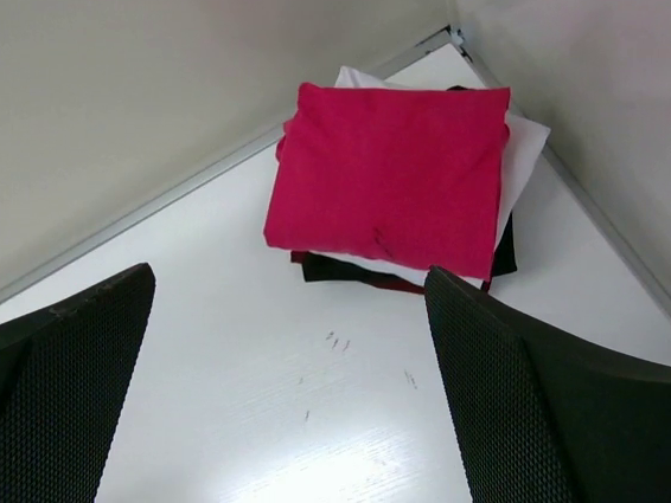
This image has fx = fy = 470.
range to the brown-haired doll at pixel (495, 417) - Not in view
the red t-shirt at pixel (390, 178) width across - 0.21 m
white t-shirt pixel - (523, 166)
